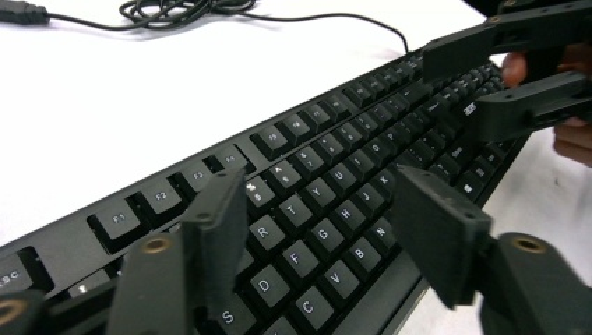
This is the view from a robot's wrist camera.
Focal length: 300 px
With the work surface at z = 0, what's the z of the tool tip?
6.1 centimetres
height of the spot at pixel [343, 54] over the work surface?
0.0 centimetres
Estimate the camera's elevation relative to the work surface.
15.2 centimetres
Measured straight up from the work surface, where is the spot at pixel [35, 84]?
0.0 centimetres
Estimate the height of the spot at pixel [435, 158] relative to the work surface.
1.7 centimetres
